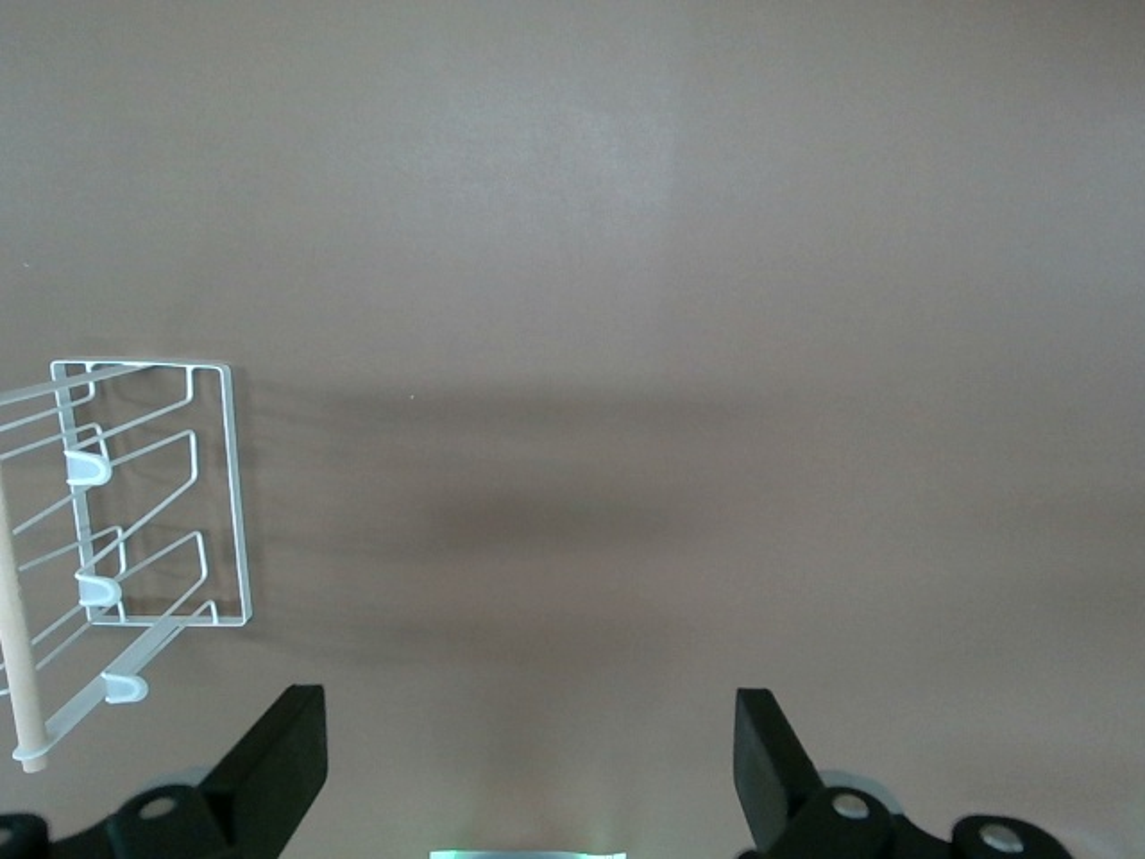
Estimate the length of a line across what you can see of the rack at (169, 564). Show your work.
Real span ≈ 26.2 cm
Opposite edges: (125, 360), (125, 702)
Span in pixels = 702 - 360 = 342 px
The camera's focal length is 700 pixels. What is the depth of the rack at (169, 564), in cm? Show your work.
Distance from the camera = focal length * real span / span in pixels = 700 * 26.2 / 342 = 53.6 cm
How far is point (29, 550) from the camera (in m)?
0.59
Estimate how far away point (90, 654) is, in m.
0.62
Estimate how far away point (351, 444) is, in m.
0.57
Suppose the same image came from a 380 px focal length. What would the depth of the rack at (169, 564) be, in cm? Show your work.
Distance from the camera = focal length * real span / span in pixels = 380 * 26.2 / 342 = 29.1 cm
